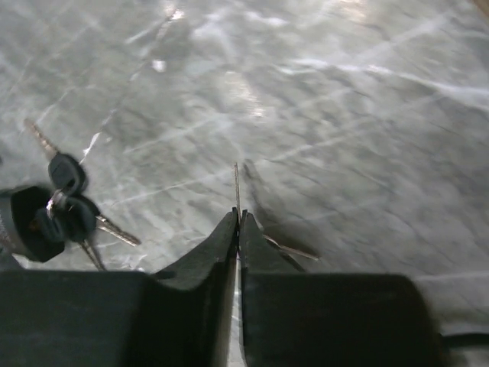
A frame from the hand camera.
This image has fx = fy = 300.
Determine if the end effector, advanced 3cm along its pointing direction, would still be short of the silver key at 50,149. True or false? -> true
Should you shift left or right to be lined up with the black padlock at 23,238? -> left
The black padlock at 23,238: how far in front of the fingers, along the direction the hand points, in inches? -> 0.9
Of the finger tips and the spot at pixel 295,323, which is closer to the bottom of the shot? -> the spot at pixel 295,323
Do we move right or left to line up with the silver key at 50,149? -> left
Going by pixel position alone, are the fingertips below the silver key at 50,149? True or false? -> true
